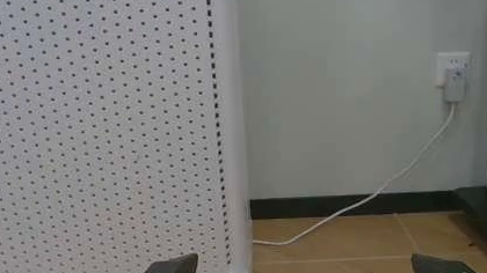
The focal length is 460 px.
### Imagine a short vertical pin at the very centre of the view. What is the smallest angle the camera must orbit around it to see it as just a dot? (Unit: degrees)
75°.

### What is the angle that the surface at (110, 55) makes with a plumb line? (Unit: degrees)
1°.

